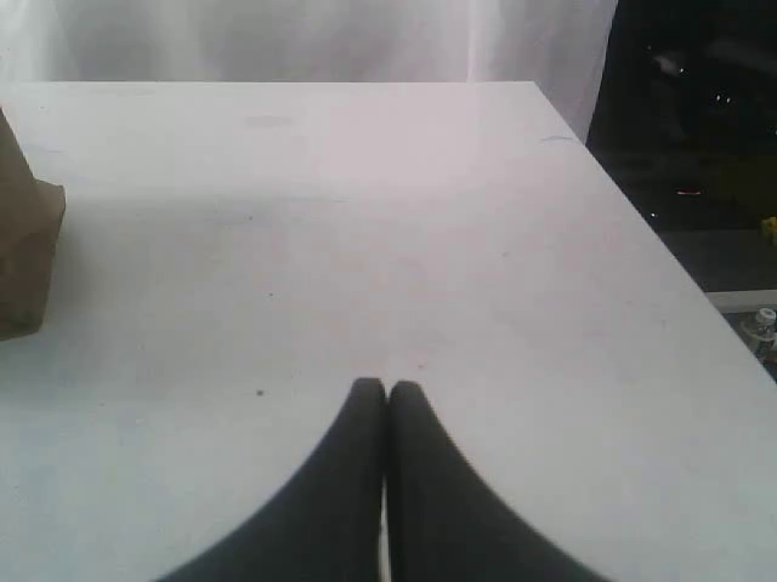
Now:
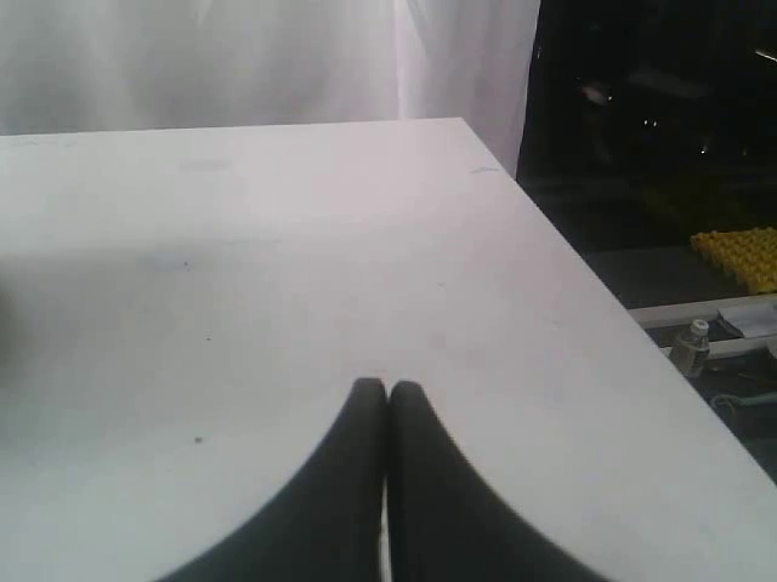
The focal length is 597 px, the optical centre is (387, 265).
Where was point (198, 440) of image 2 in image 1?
[262, 393]
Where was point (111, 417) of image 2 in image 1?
[178, 364]
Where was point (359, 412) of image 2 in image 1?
on the gripper
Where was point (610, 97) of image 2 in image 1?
[682, 69]
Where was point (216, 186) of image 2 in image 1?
[282, 141]
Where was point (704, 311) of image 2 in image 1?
[772, 299]
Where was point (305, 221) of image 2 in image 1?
[370, 181]
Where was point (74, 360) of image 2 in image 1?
[144, 306]
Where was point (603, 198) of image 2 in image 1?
[670, 175]
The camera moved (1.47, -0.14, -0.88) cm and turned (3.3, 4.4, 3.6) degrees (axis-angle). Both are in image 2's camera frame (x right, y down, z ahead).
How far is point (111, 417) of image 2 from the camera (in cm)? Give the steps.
In image 1: (178, 364)
Lens distortion: small
Without the rotation = (178, 364) rotated by (-3.3, -4.4, -3.6) degrees = (130, 418)
Shift in x = 130 - 111 = 19 px
Pixels from centre = 130 - 387 = -257 px
Depth = (focal length * move right - pixels from centre * move ahead) / shift = (597 * 1.47 - (-257) * (-0.88)) / 19 = (877.59 - 226.16) / 19 = 651.43 / 19 = 34.3 cm
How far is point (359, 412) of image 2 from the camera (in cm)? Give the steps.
In image 1: it moves with the camera, so can't triangulate
Estimated depth ≈ 9.9 cm
